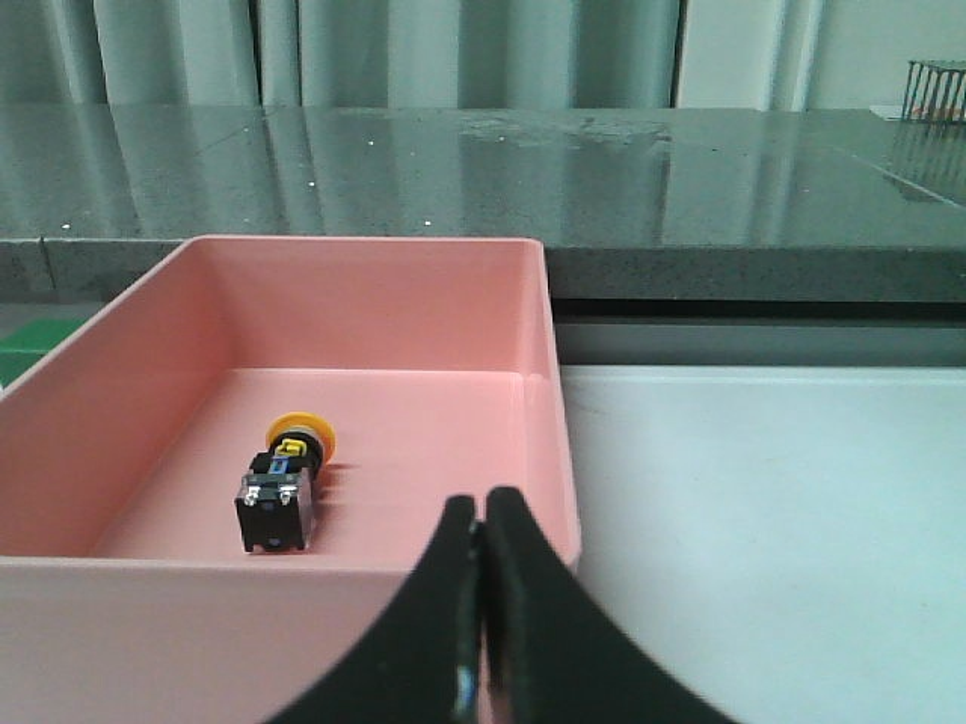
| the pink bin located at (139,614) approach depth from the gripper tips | 0.090 m |
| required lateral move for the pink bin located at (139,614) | left |
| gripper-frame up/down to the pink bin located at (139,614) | down: 0.090 m |
